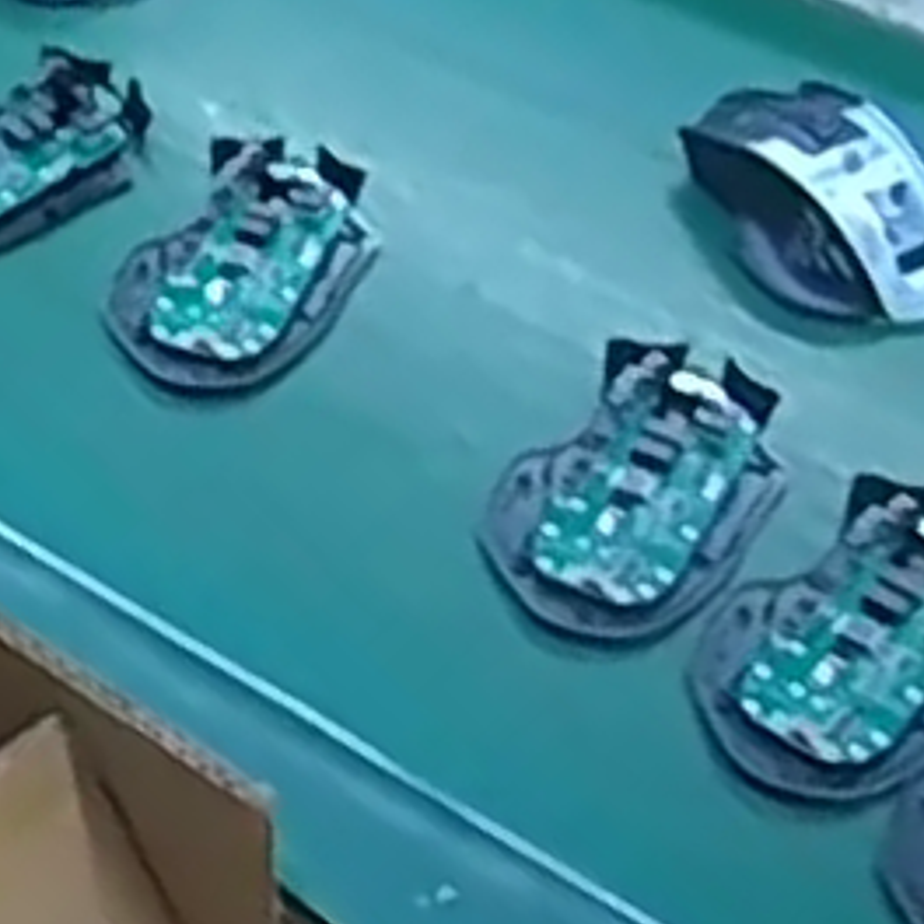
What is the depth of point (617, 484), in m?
0.654
